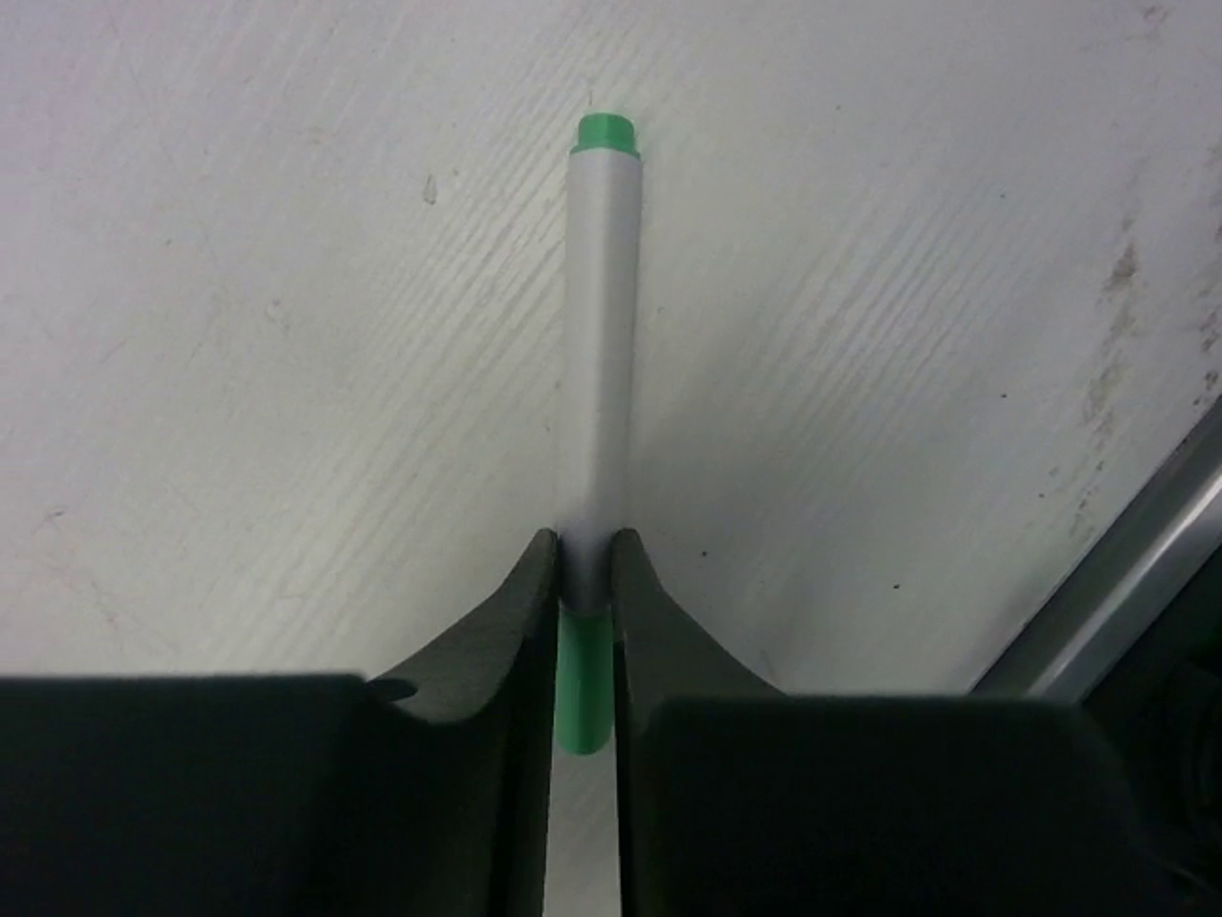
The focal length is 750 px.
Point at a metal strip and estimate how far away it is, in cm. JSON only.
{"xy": [1129, 593], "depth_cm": 14.3}
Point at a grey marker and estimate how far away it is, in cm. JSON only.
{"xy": [606, 344], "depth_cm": 13.8}
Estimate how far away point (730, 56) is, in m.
0.133
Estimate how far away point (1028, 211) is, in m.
0.135
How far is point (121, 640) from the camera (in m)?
0.158
